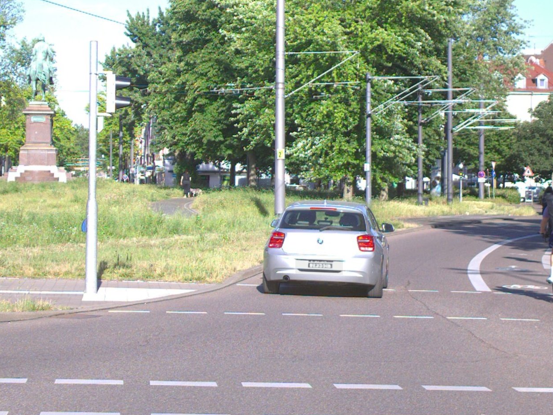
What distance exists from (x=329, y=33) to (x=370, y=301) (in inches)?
2236

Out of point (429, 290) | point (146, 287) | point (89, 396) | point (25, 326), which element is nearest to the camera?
point (89, 396)

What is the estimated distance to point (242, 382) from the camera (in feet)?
38.8

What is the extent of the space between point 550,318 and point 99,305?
5.85 meters

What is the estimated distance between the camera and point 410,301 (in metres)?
22.3

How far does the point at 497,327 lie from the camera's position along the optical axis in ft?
59.2

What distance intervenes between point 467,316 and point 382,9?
200 feet

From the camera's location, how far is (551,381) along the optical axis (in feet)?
41.3

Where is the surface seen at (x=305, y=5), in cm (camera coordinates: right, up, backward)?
(148, 1033, -7829)

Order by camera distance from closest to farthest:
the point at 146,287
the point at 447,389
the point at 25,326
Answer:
the point at 447,389, the point at 25,326, the point at 146,287

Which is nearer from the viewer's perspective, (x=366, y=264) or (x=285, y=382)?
(x=285, y=382)

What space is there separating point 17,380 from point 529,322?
29.8ft

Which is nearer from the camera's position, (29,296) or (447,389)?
(447,389)

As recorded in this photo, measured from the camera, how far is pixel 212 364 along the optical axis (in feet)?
42.9

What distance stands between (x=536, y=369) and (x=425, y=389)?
6.51ft

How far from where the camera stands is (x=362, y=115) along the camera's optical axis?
8001 centimetres

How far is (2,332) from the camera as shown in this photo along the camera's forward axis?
1586 centimetres

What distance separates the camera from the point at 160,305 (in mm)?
19889

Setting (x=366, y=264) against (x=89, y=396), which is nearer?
(x=89, y=396)

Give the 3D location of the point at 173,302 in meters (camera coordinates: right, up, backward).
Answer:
(-1.40, -1.27, -20.59)

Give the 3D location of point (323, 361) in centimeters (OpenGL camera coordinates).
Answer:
(41, -136, -1360)

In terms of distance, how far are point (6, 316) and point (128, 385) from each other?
561cm

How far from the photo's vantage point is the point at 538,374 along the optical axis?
13.0m
